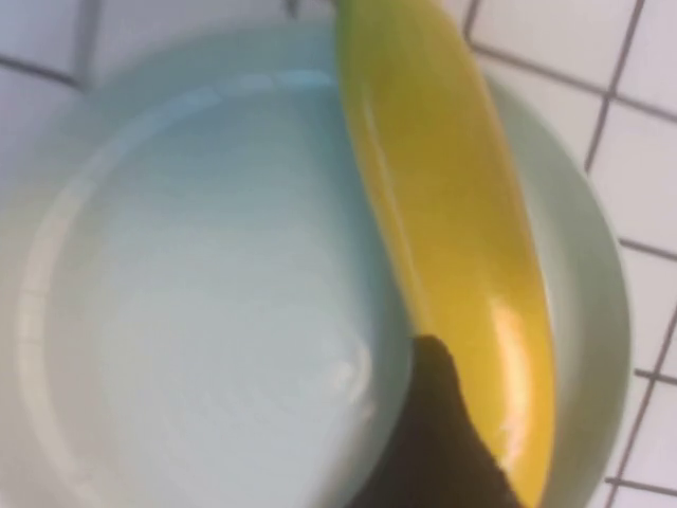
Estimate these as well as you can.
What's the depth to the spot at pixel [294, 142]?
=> ~202 millimetres
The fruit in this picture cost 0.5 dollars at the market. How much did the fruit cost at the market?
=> The fruit cost 0.5 dollars.
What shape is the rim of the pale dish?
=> Round, like a circle
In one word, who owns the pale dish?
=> Unknown
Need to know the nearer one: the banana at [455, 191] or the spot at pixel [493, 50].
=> the banana at [455, 191]
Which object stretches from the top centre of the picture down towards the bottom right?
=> It is a yellow banana.
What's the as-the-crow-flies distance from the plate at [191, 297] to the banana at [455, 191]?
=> ~95 millimetres
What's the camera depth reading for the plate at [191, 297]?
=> ~207 millimetres
